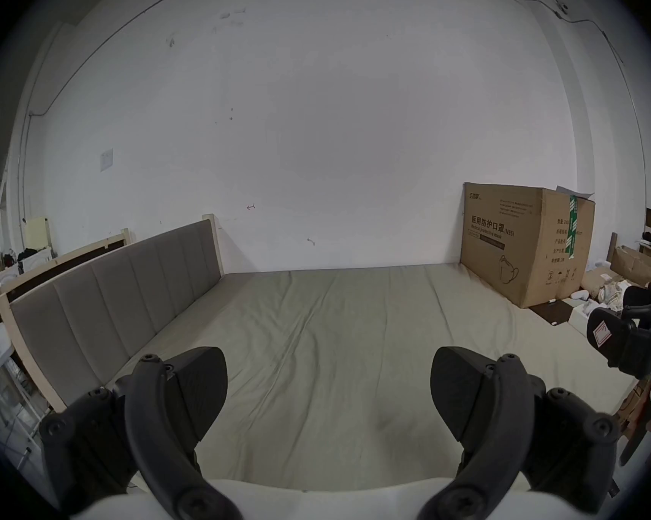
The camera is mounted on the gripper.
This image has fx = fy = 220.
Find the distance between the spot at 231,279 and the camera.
117.9 centimetres
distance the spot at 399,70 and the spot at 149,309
169.6 centimetres
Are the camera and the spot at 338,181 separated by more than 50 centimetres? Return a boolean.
true
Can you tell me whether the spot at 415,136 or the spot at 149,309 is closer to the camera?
the spot at 149,309
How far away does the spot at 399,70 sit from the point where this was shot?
86.4 centimetres
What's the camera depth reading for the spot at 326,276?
115.1 centimetres
